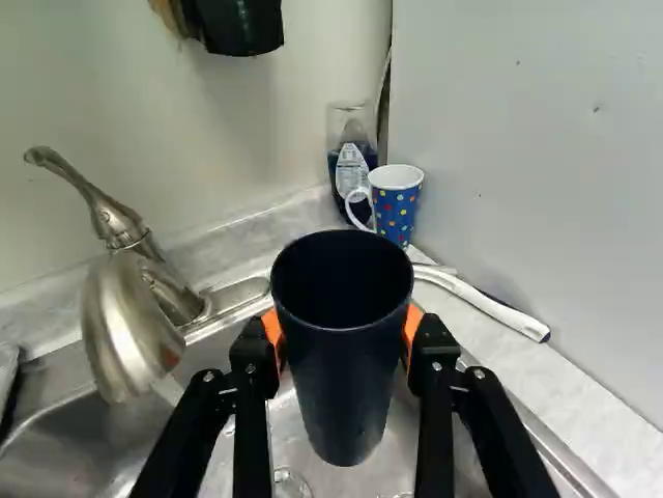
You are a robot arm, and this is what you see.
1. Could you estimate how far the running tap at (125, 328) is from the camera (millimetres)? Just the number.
156
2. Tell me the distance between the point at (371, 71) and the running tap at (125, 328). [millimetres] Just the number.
511
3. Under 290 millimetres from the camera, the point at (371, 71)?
no
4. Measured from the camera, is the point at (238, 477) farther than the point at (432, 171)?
no
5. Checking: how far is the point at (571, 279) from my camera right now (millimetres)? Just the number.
278
